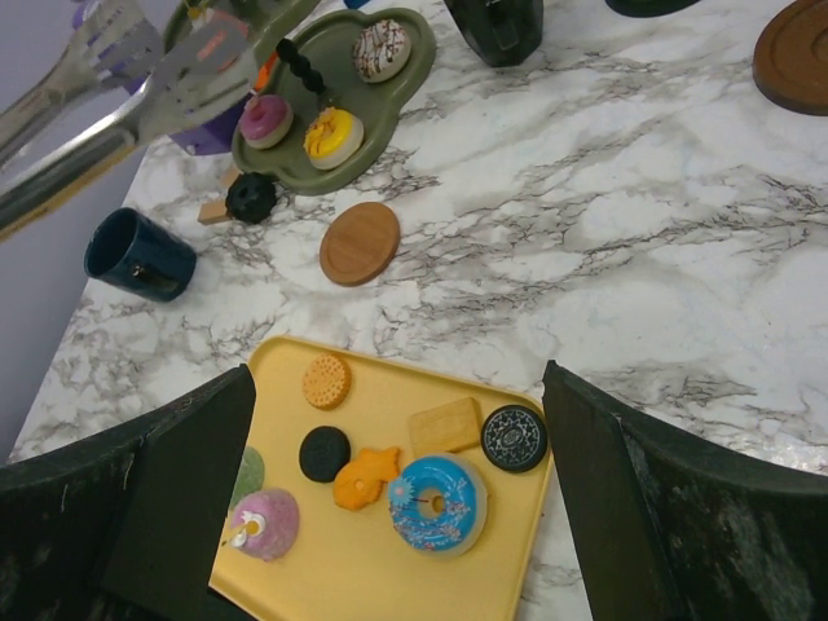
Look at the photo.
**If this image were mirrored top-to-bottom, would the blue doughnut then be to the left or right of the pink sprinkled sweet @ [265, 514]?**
Right

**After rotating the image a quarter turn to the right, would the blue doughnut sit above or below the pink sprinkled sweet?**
Below

